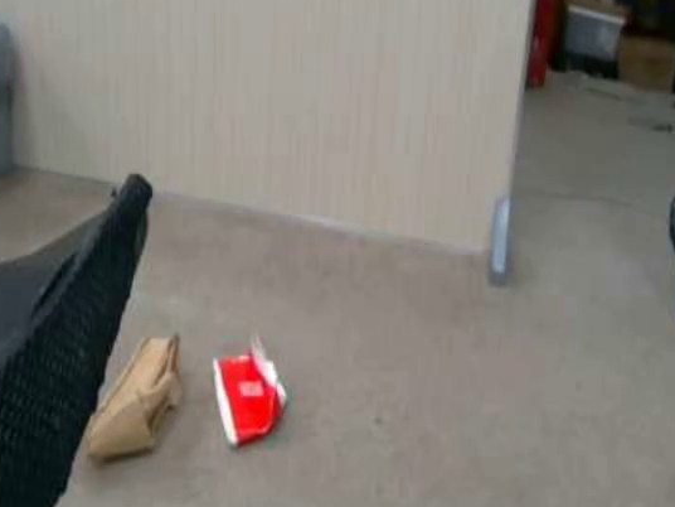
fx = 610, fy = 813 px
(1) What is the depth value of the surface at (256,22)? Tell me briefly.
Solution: 1.42 m, roughly.
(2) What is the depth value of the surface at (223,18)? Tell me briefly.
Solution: 1.43 m, roughly.
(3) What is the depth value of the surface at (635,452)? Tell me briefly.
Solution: 0.93 m, roughly.
